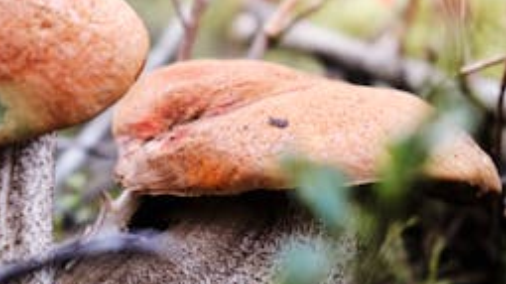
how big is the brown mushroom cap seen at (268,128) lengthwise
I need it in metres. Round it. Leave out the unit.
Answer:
0.10
